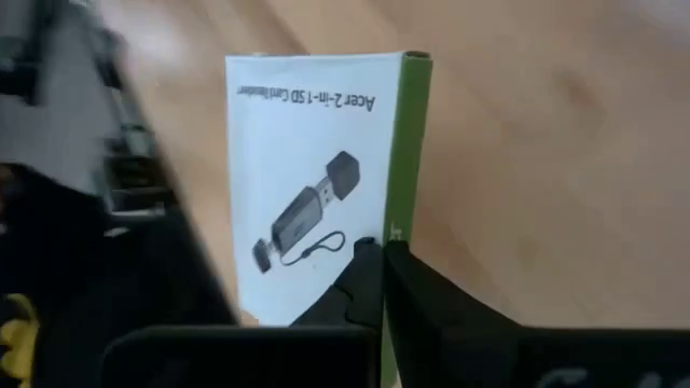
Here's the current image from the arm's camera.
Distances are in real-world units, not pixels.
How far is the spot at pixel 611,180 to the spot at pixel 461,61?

2.9 inches

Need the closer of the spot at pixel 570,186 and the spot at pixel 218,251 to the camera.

the spot at pixel 570,186

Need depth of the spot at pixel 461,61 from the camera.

5.8 inches

